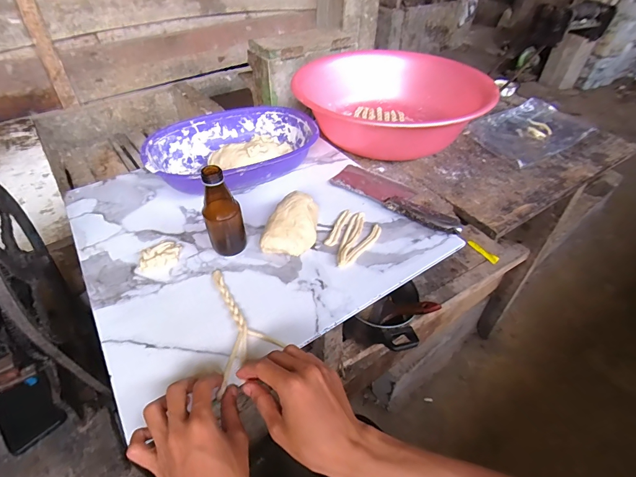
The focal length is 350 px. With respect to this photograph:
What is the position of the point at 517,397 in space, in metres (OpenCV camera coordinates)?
(0.737, 0.588, 1.284)

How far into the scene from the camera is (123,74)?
4.864ft

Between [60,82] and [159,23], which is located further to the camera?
[159,23]

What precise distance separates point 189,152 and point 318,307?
430 millimetres

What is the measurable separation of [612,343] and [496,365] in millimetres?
483

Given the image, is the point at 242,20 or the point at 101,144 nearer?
the point at 101,144

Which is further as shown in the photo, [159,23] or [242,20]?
[242,20]

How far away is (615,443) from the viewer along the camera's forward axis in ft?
3.867

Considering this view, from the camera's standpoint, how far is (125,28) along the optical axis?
1.415m

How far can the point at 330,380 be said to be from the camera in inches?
13.09

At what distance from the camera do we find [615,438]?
119.2 centimetres

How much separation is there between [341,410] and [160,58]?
1.729 meters

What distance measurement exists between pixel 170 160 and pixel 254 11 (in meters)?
1.459

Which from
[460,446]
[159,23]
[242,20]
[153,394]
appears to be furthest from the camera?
[242,20]

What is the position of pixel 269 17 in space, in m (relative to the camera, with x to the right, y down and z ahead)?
(-0.250, -1.152, 1.806)

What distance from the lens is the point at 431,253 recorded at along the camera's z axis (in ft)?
1.725

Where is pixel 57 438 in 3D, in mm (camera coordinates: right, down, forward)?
(-404, 310, 539)

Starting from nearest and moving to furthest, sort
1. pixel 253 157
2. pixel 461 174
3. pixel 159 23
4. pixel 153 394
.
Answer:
1. pixel 153 394
2. pixel 253 157
3. pixel 461 174
4. pixel 159 23

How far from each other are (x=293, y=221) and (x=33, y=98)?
142.0 centimetres

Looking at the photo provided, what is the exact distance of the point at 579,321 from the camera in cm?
141.0

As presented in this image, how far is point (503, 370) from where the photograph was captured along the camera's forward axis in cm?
132.4

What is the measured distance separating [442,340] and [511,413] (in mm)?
407

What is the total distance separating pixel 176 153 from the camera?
0.667 meters
